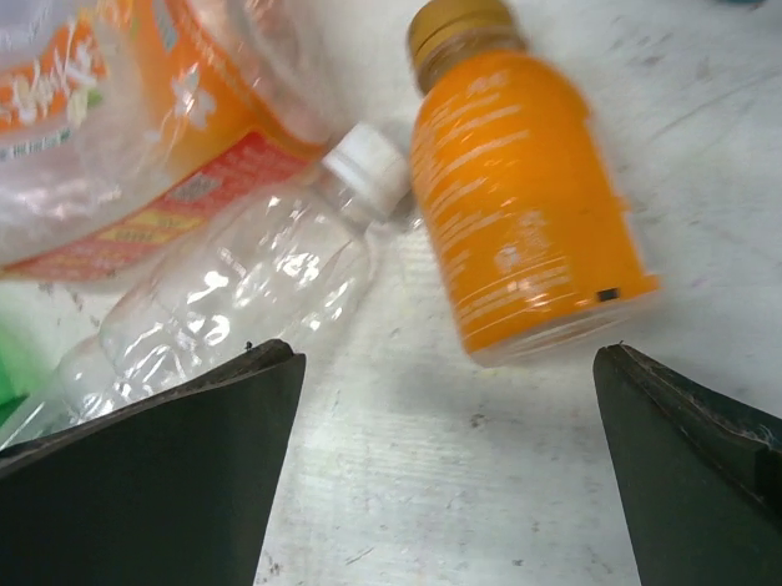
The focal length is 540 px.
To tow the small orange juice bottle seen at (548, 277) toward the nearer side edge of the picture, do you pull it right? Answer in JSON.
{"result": "yes"}
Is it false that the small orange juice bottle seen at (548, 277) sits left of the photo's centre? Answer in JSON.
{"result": "yes"}
